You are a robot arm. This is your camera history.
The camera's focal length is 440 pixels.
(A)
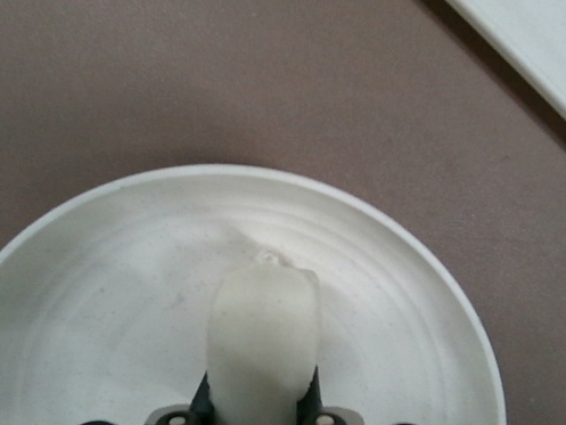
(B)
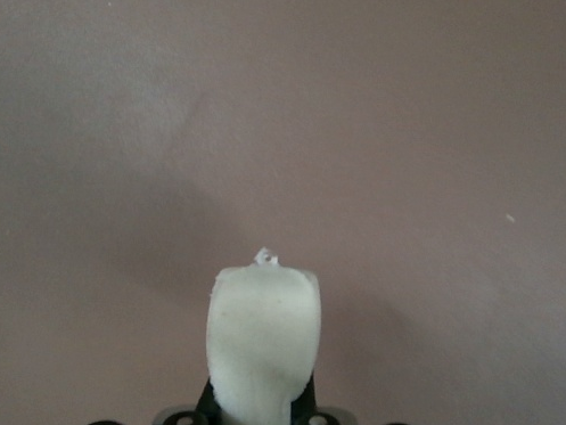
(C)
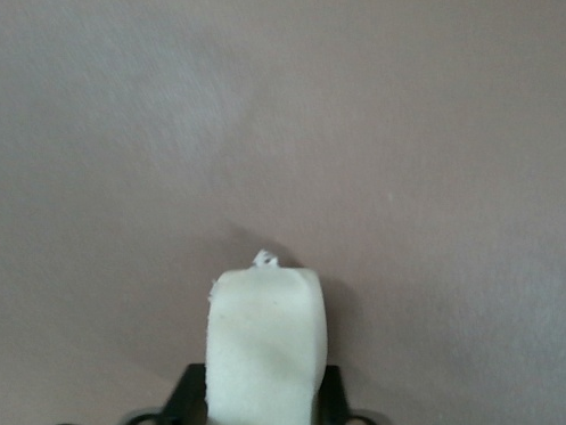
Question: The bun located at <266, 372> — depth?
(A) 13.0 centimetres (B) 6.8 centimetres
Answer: A

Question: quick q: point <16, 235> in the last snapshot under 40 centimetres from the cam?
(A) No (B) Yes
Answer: B

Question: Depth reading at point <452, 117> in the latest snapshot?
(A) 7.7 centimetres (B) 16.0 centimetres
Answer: B

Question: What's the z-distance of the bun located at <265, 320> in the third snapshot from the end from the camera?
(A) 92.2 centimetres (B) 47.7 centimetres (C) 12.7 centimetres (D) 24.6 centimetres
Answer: C

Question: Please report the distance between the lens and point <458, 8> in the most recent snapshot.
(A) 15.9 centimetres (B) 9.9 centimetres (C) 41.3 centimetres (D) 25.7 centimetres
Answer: A

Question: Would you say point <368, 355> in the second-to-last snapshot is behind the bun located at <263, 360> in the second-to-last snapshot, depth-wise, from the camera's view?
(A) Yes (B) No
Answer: A

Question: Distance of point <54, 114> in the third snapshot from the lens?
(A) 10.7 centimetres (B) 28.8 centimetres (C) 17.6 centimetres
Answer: C

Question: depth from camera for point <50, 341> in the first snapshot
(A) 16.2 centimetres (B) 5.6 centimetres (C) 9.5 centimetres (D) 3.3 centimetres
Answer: A

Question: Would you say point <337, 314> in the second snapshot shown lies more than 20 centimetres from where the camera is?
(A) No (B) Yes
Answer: B

